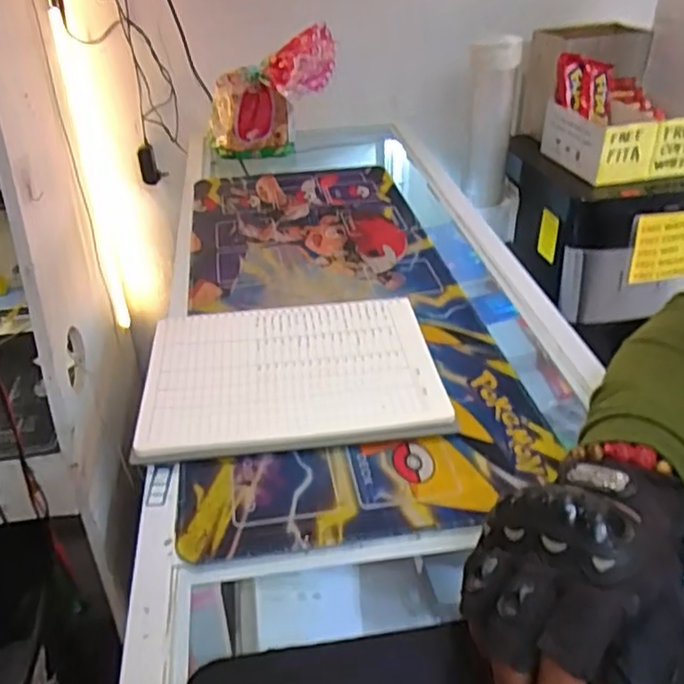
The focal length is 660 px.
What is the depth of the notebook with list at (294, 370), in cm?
60.3
